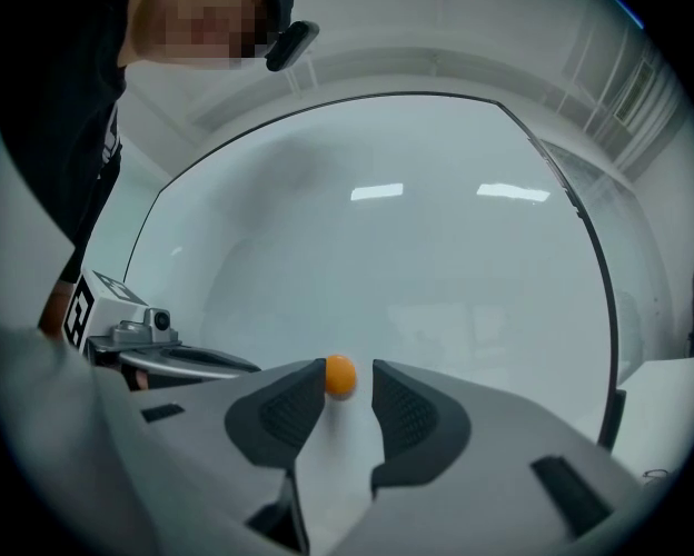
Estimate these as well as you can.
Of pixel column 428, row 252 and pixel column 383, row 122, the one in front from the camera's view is pixel column 428, row 252.
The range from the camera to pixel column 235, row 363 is 115 mm.
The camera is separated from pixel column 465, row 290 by 126 mm.
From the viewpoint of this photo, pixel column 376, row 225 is 161 mm away.
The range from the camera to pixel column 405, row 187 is 167 mm.
